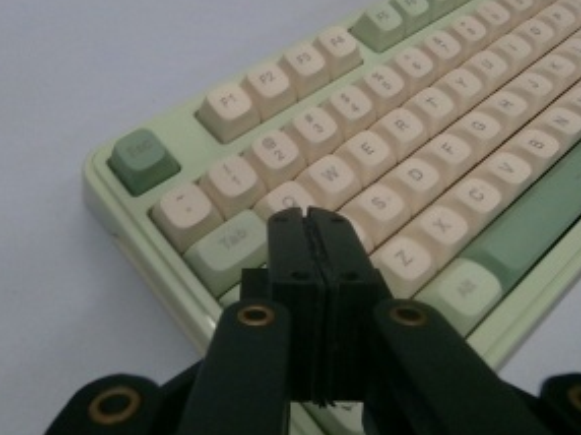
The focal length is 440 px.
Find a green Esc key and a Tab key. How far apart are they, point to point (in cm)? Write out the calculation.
Green Esc key: pixel (143, 159), depth: about 14.8 cm
Tab key: pixel (234, 244), depth: about 13.7 cm
Offset across the image: about 4.2 cm
Depth offset = 14.8 - 13.7 = 1.1 cm
Distance = sqrt(offset across the image^2 + depth offset^2) = sqrt(4.2^2 + 1.1^2) = 4.3 cm
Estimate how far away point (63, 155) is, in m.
0.199
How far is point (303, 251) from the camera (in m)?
0.086
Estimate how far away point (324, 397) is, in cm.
7.8
